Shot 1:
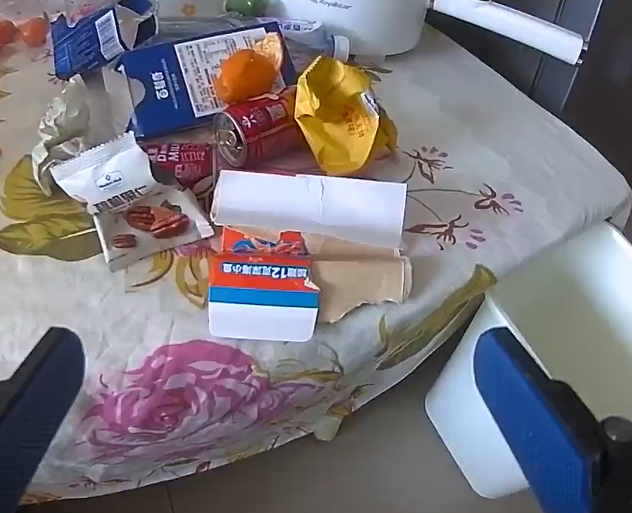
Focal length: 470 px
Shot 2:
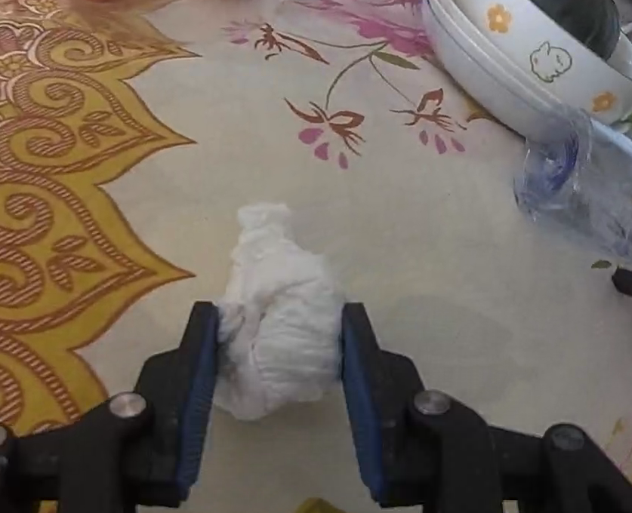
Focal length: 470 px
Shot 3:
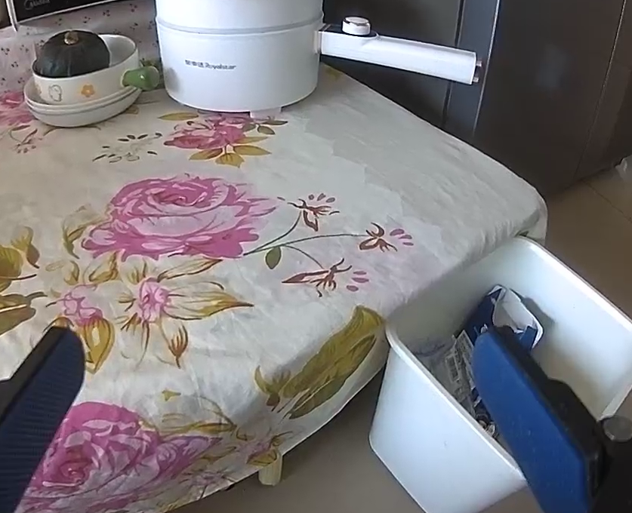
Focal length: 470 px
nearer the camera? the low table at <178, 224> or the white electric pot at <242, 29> low table
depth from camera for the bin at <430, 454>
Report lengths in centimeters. 42.1
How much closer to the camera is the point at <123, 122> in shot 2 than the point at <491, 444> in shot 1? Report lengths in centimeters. 27.7
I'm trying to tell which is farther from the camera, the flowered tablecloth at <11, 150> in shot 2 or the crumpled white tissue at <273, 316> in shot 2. flowered tablecloth
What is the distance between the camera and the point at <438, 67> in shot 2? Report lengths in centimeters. 26.9
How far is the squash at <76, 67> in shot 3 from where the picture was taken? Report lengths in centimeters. 48.2
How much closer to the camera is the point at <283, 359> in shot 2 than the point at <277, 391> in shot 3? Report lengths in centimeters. 21.9
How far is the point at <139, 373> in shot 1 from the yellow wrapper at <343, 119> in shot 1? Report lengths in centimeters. 24.6
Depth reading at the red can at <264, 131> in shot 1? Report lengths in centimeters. 34.9
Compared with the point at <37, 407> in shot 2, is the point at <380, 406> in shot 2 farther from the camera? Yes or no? no
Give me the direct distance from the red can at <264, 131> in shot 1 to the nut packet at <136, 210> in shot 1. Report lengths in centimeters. 11.8
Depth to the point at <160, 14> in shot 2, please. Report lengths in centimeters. 21.0
